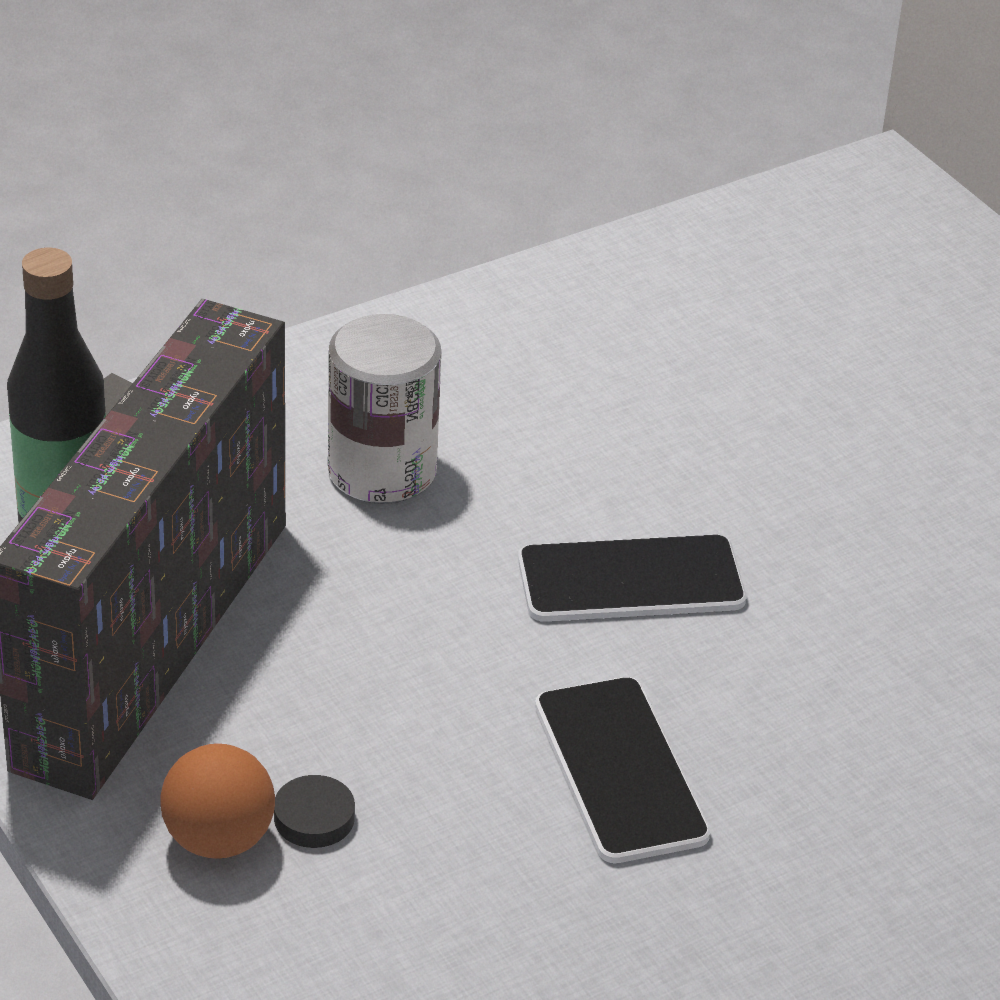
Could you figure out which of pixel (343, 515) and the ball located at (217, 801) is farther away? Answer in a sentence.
It's pixel (343, 515).
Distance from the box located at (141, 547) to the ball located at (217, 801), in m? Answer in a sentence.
I get 0.16 meters.
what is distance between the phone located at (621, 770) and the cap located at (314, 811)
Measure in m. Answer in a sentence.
That's roughly 0.19 meters.
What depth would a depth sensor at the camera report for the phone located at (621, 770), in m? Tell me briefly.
1.77 meters, roughly.
